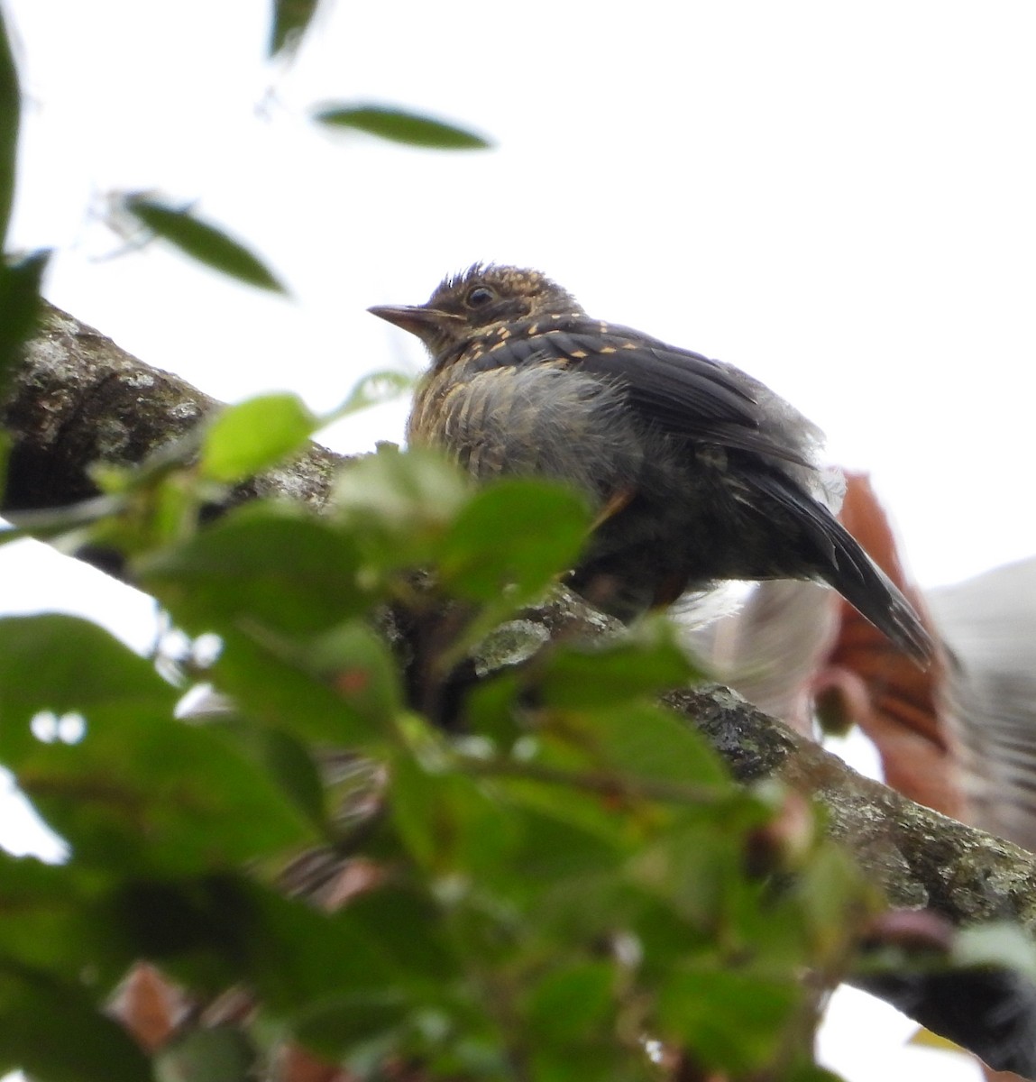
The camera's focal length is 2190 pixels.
**Question:** From the camera's point of view, which is nearer: the bird or the spot at (492, 728)?
**Answer:** the spot at (492, 728)

**Question:** need distance the spot at (492, 728) to the bird @ (637, 449)
**Answer:** roughly 326 millimetres

**Question:** Estimate the distance between the camera and the spot at (768, 521).
**Answer:** roughly 619 millimetres

**Question:** What's the length of the vector from the spot at (651, 917) to the spot at (768, 521)?
**Answer:** roughly 336 millimetres

**Question:** How far back from the lens is the spot at (651, 917)?
**Answer:** roughly 292 millimetres

**Question:** From this vantage point, how far off is the spot at (524, 394)?
**Answer:** roughly 634 millimetres

